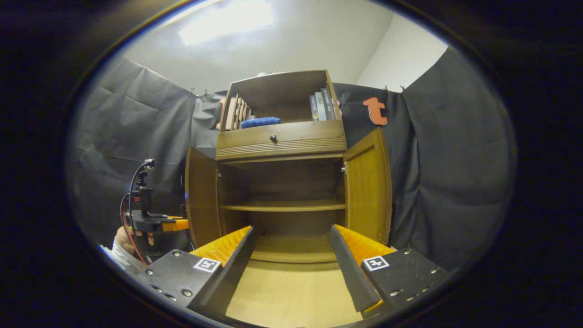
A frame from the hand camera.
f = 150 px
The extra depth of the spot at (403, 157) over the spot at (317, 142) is eleven inches.
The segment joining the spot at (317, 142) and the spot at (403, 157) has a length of thirty inches.
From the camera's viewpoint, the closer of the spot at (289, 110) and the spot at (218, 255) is the spot at (218, 255).
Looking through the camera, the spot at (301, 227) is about thirty-five inches away.
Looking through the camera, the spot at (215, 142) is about thirty-seven inches away.
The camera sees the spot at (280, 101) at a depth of thirty-eight inches.
